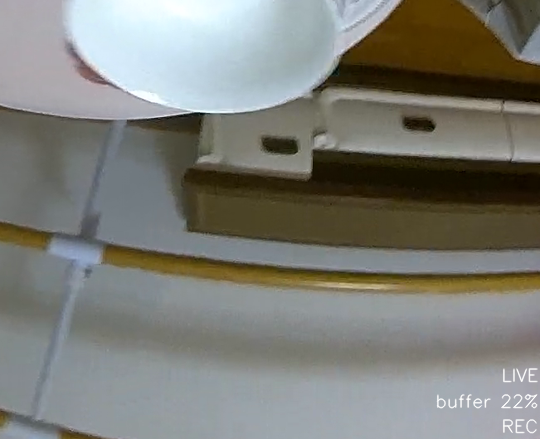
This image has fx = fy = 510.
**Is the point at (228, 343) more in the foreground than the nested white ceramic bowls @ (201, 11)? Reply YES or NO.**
NO.

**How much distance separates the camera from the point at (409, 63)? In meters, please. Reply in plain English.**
Depth: 1.48 m.

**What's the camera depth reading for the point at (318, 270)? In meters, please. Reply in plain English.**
1.29 m.

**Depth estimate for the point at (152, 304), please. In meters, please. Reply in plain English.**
Roughly 1.51 m from the viewpoint.

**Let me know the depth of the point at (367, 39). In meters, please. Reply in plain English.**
1.40 m.

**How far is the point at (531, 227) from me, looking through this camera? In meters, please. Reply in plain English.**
That's 1.52 m.

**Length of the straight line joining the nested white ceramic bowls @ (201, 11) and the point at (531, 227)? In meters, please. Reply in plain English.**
~1.53 m

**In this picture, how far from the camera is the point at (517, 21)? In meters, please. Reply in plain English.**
The point at (517, 21) sits about 0.78 m away.

